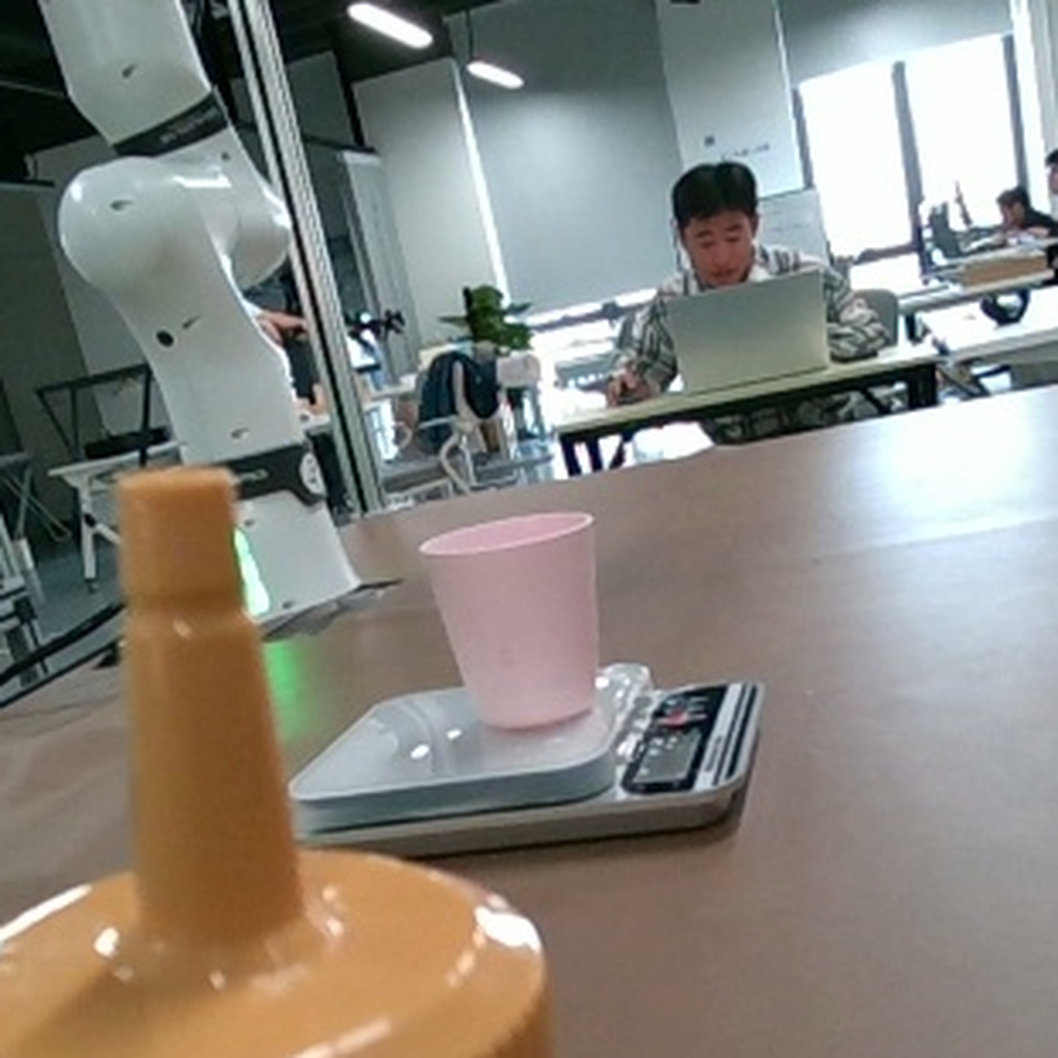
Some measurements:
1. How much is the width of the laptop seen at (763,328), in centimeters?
Approx. 19.1 centimeters.
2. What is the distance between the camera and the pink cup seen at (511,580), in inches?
Approx. 21.5 inches.
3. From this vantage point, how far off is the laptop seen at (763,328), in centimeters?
Approx. 270.8 centimeters.
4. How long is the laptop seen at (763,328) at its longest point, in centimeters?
Approx. 31.2 centimeters.
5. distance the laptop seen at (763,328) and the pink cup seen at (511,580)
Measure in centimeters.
Approx. 233.0 centimeters.
